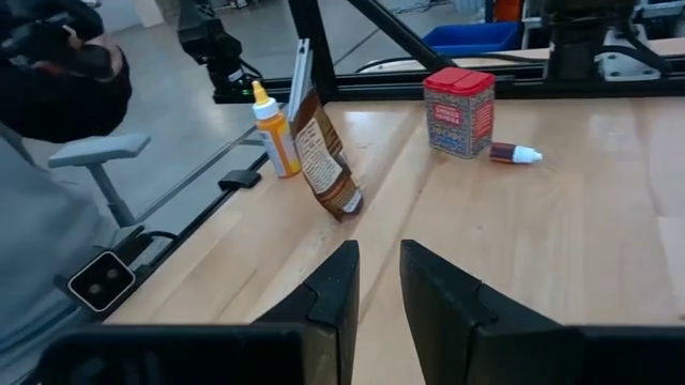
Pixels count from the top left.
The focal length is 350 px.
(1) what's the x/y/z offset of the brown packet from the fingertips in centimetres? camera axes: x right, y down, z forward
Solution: (-2.6, -4.0, 21.5)
